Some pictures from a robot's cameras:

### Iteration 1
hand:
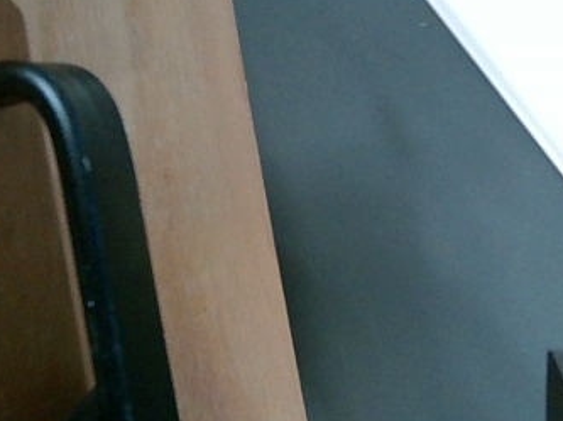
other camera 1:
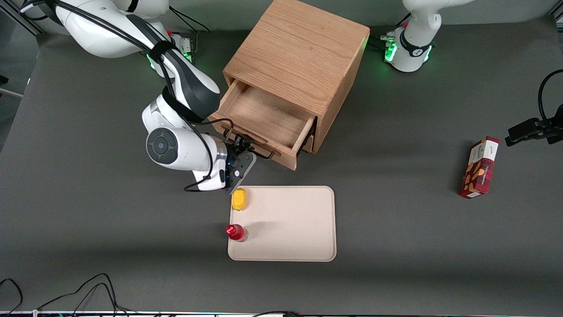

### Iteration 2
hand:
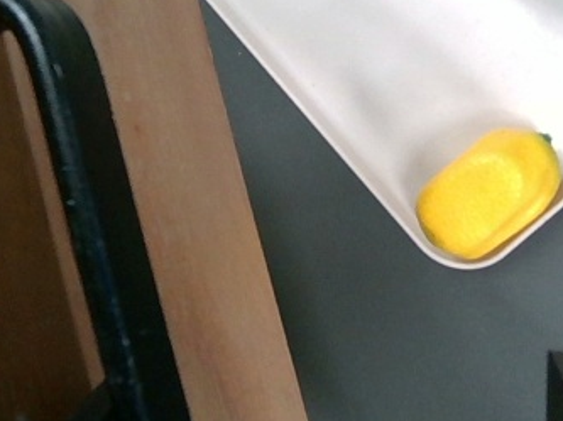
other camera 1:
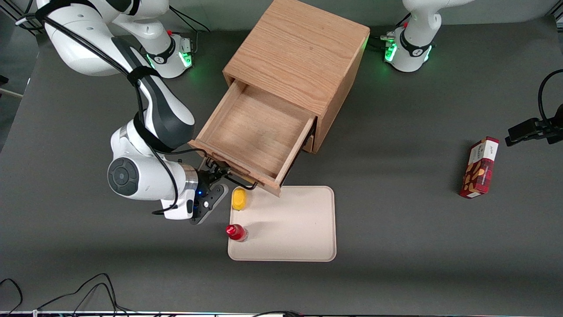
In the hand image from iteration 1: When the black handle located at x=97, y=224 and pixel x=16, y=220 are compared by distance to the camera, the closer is the black handle located at x=97, y=224.
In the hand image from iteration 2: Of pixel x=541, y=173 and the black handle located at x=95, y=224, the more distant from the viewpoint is pixel x=541, y=173.
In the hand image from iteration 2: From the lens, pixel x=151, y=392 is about 12cm away.
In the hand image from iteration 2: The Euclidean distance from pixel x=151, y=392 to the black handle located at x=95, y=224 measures 3cm.
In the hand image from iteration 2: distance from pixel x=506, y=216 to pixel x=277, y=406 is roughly 16cm
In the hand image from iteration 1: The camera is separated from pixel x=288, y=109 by 41cm.
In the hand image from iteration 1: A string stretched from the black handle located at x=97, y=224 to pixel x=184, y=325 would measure 8cm.
